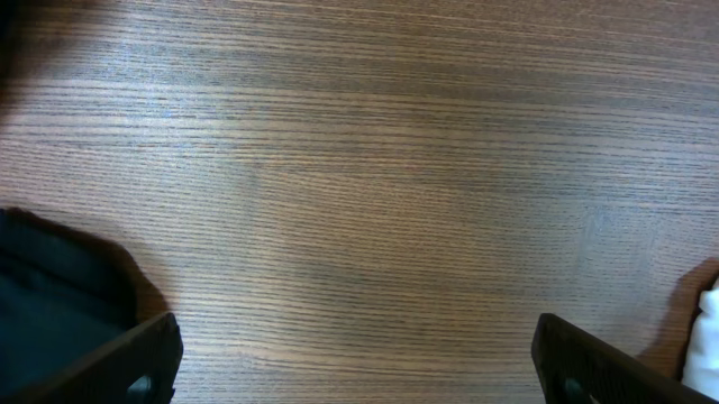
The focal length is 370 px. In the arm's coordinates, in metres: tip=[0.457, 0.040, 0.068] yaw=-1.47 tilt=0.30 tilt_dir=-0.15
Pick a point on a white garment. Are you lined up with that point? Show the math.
White garment: pixel (700, 379)
Going straight down, the gripper lands at: (346, 247)
Gap right in the picture ≈ 0.191 m
Gap up in the picture ≈ -0.076 m
Picture right, in the arm's axes = (cos(yaw), sin(yaw)) = (cos(-1.47), sin(-1.47)) = (0.101, -0.995)
Picture up, in the arm's axes = (-sin(yaw), cos(yaw)) = (0.995, 0.101)
Move = gap right × picture right + gap up × picture up = 0.191 × (0.101, -0.995) + (-0.076) × (0.995, 0.101) = (-0.056, -0.198) m
New position = tip + move = (0.457, 0.040) + (-0.056, -0.198) = (0.401, -0.158) m
Length of the move = √((-0.056)² + (-0.198)²) = 0.206 m
Lined up (within 0.02 m)? 0.206 ≥ 0.02, so no
